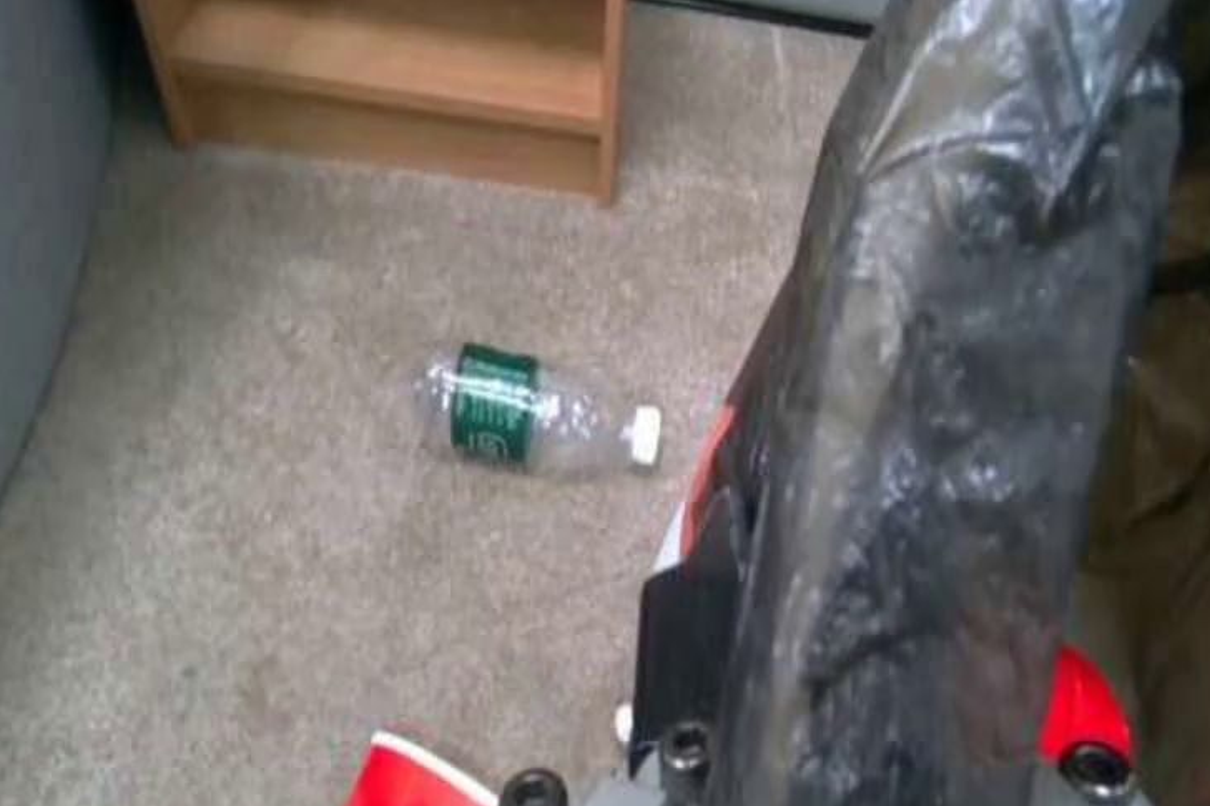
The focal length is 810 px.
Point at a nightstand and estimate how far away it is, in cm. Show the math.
Location: (393, 67)
Edge pixels: (152, 61), (624, 61)
Size in the image = 624 - 152 = 472 px
Real size: about 38.5 cm
Depth = focal length * real size / size in the image = 810 * 38.5 / 472 = 66.1 cm
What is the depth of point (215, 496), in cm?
55.4
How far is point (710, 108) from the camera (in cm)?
85.7
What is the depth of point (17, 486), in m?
0.534
